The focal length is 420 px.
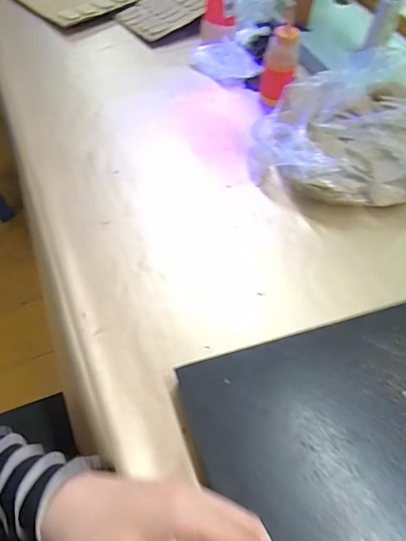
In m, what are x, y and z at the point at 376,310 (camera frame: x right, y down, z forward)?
(0.189, 0.044, 0.458)

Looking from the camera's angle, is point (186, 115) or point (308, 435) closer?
point (308, 435)

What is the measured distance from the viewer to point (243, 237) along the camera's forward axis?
536 millimetres

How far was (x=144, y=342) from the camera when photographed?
1.472 ft

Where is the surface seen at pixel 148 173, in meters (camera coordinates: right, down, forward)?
(-0.076, -0.135, 0.585)

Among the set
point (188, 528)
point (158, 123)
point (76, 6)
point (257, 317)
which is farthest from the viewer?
point (76, 6)

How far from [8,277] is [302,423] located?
1095 mm

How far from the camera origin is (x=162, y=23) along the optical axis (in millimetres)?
794

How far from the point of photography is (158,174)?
0.59 m

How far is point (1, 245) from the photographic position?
1266 mm

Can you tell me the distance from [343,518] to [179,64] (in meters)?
0.71

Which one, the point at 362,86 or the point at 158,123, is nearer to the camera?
the point at 362,86

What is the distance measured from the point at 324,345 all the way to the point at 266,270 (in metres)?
0.12

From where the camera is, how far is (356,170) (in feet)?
1.81

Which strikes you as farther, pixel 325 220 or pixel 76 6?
pixel 76 6

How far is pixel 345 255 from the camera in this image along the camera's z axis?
1.702 ft

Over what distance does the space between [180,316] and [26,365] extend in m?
0.86

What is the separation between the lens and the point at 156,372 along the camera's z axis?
1.398ft

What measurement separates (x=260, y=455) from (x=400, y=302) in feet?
0.76

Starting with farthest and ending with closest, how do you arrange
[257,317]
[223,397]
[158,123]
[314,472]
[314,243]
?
[158,123] > [314,243] > [257,317] > [223,397] > [314,472]

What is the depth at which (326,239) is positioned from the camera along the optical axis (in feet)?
1.76

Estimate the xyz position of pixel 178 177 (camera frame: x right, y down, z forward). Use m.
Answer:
(-0.035, -0.129, 0.581)

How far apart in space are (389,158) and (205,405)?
39.9cm
